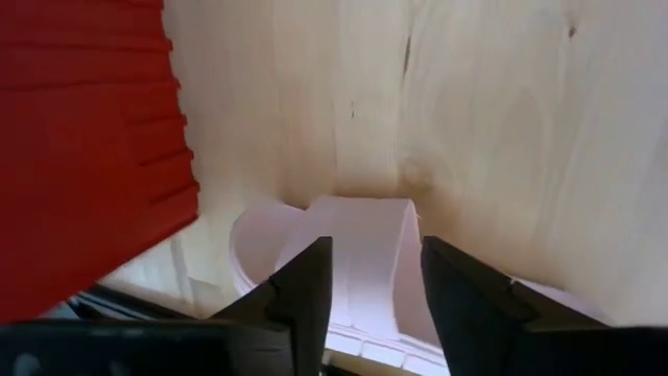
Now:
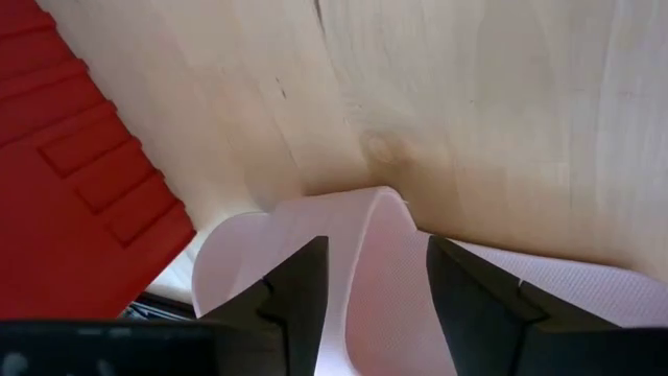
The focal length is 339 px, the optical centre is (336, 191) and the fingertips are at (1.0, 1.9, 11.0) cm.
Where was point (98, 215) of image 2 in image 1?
[143, 167]
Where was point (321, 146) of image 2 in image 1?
[366, 161]
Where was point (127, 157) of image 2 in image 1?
[172, 130]
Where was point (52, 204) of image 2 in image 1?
[112, 146]
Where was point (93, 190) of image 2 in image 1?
[141, 147]
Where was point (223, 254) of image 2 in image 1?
[260, 231]
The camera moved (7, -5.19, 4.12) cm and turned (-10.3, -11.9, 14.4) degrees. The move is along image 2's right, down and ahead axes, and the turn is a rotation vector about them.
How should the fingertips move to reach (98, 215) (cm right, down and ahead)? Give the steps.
Same point in image 1: (143, 167)
Lens distortion: small
Corrected for the turn = (143, 167) rotated by (10.3, 11.9, -14.4) degrees = (218, 147)
Parallax in x = 218 − 98 = 120 px
Pixels from centre = 218 − 336 = -118 px
Depth = (focal length × move right − pixels from centre × move ahead) ÷ parallax = (339 × 7 − (-118) × 4.12) ÷ 120 = (2373 − (-486.16)) ÷ 120 = 2859.16 ÷ 120 = 23.8 cm
Right of the camera ≈ -17.0 cm
Down from the camera ≈ 1.7 cm
From the fingertips = (right, down, depth) − fingertips = (-17.0, 1.7, 23.8) − (1.0, 1.9, 11.0) = (-18.0, -0.2, 12.8) cm
Between the fingers? no
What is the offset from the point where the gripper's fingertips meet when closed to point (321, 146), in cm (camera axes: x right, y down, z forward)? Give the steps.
Same point in image 1: (366, 161)
Lens distortion: small
Corrected for the turn = (366, 161) rotated by (10.3, 11.9, -14.4) degrees = (424, 79)
Parallax in x = 424 − 321 = 103 px
Pixels from centre = 424 − 336 = 88 px
Depth = (focal length × move right − pixels from centre × move ahead) ÷ parallax = (339 × 7 − 88 × 4.12) ÷ 103 = (2373 − 362.56) ÷ 103 = 2010.44 ÷ 103 = 19.5 cm
Right of the camera = (x − centre x) × depth ÷ focal length = (321 − 336) × 19.5 ÷ 339 = -0.9 cm
Down from the camera = (y − centre y) × depth ÷ focal length = (146 − 191) × 19.5 ÷ 339 = -2.6 cm
From the fingertips = (right, down, depth) − fingertips = (-0.9, -2.6, 19.5) − (1.0, 1.9, 11.0) = (-1.9, -4.5, 8.5) cm
Between the fingers? no
